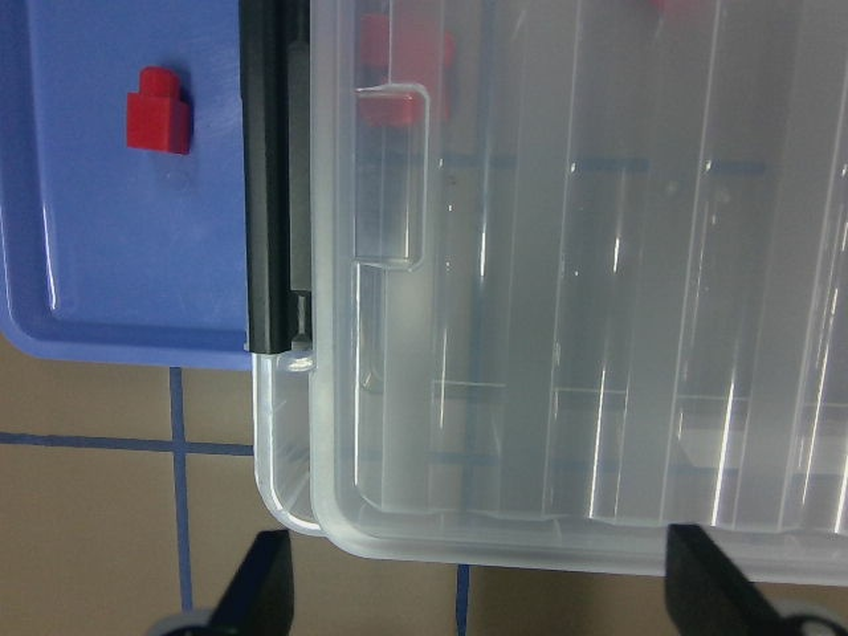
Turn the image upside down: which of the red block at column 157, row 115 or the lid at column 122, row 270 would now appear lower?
the red block
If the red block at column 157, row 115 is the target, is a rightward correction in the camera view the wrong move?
yes
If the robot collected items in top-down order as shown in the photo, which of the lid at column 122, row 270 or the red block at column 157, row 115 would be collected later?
the lid
